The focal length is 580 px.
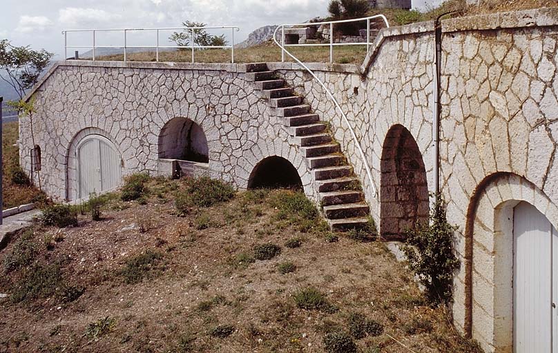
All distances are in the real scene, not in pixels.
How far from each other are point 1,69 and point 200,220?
1646 cm

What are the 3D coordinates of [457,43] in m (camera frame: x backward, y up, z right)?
(-6.20, 1.43, 1.92)

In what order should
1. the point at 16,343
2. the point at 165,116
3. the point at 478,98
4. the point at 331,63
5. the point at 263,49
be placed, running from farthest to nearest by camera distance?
the point at 263,49, the point at 165,116, the point at 331,63, the point at 16,343, the point at 478,98

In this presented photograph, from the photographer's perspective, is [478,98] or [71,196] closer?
[478,98]

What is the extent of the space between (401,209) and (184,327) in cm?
410

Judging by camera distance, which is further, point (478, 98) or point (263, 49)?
point (263, 49)

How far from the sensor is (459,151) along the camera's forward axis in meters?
6.26

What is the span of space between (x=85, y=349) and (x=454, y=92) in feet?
17.3

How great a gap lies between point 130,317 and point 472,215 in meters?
4.55

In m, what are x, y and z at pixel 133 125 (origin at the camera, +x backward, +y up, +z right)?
(-15.41, 1.37, -3.88)

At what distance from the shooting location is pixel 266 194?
40.1 ft

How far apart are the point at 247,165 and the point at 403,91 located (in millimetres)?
5613

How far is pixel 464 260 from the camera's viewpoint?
6156mm

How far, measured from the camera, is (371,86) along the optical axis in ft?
30.9

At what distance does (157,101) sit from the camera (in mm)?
14797

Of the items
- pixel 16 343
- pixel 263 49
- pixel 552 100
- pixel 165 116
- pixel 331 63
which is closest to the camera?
pixel 552 100

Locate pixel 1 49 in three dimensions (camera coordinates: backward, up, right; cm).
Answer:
(-2219, 489, -1065)

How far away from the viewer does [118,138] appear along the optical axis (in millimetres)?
15859

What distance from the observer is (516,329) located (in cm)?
564

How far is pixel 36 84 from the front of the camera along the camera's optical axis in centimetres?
1817

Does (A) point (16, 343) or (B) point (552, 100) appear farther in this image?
(A) point (16, 343)

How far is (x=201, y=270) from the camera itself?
29.2ft

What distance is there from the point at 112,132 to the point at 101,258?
7.00 meters
